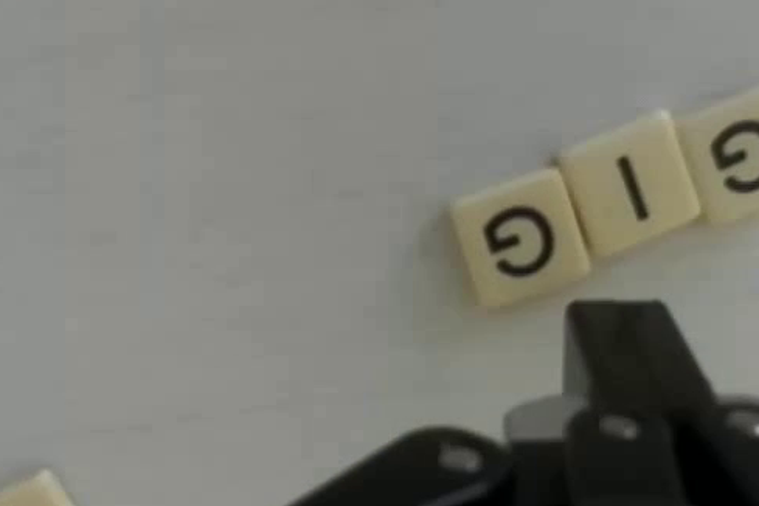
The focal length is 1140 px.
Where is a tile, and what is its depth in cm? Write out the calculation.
Position in the image: (623, 166)
Edges: (575, 205), (685, 165)
Span in the image = √((685 - 575)² + (205 - 165)²) = 117 px
True span ≈ 1.9 cm
Distance = focal length · true span / span in the image = 1140 · 1.9 / 117 = 18.5 cm
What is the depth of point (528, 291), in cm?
18.5
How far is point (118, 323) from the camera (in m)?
0.180
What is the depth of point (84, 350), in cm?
18.0
